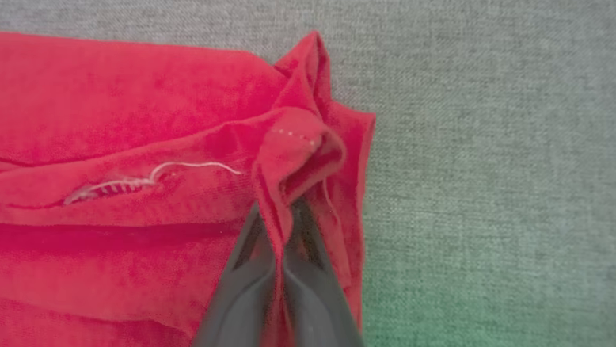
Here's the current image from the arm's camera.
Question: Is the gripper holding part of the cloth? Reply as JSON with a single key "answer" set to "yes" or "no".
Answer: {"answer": "yes"}

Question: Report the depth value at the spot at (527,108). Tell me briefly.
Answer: Depth: 11.5 centimetres.

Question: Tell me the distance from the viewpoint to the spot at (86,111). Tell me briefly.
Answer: 10.9 centimetres from the camera.

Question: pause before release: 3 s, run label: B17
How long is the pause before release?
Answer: 3 s

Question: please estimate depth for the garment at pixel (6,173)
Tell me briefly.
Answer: Estimated at 10.5 centimetres.

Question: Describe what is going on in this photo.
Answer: A gripper with two dark jaws is pinching a fold of bright pinkish-red fabric. The fabric lies on a grey textile surface, and a loose pale thread trails from some stitching on it. The right side of the scene is mostly bare grey surface with a greenish tint toward the bottom.

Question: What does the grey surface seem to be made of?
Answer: Woven fabric

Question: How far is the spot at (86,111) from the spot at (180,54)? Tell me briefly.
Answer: 3.3 centimetres

